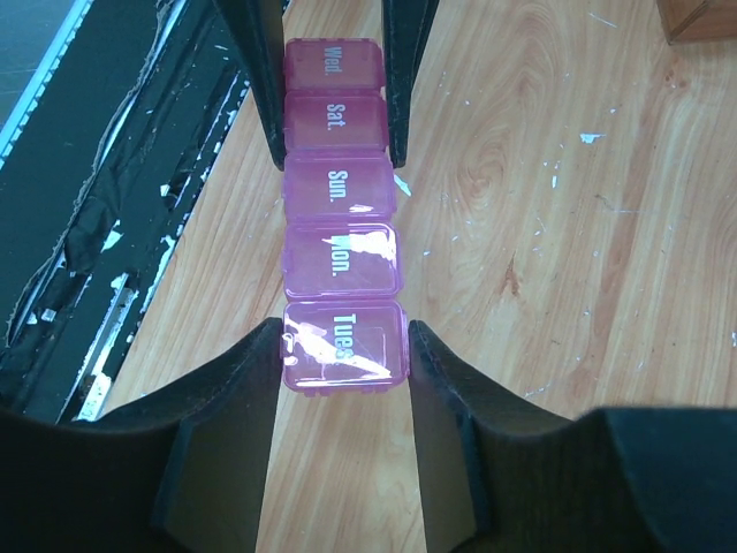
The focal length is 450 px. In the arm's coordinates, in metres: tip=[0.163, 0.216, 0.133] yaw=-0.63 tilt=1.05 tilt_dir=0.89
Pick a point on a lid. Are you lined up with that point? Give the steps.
Lid: pixel (341, 345)
Spot straight below the gripper: (345, 332)
Offset right in the image ≈ -0.001 m
Offset up in the image ≈ -0.005 m
Image right, in the arm's axes = (cos(yaw), sin(yaw)) = (cos(-0.63), sin(-0.63)) = (0.808, -0.589)
Image up, in the arm's axes = (-sin(yaw), cos(yaw)) = (0.589, 0.808)
Move = offset right × image right + offset up × image up = -0.001 × (0.808, -0.589) + (-0.005) × (0.589, 0.808) = (-0.004, -0.003) m
Target = tip + move = (0.163, 0.216) + (-0.004, -0.003) = (0.159, 0.213) m
Distance to move = √((-0.004)² + (-0.003)²) = 0.005 m
Lined up (within 0.02 m)? 0.005 < 0.02, so yes
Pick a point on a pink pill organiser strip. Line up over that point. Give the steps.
Pink pill organiser strip: pixel (343, 316)
Spot straight below the gripper: (345, 332)
Offset right in the image ≈ -0.001 m
Offset up in the image ≈ 0.004 m
Image right, in the arm's axes = (cos(yaw), sin(yaw)) = (cos(-0.63), sin(-0.63)) = (0.808, -0.589)
Image up, in the arm's axes = (-sin(yaw), cos(yaw)) = (0.589, 0.808)
Move = offset right × image right + offset up × image up = -0.001 × (0.808, -0.589) + 0.004 × (0.589, 0.808) = (0.002, 0.004) m
Target = tip + move = (0.163, 0.216) + (0.002, 0.004) = (0.165, 0.220) m
Distance to move = √(0.002² + 0.004²) = 0.004 m
Lined up before moving (within 0.02 m)? 0.004 < 0.02, so yes
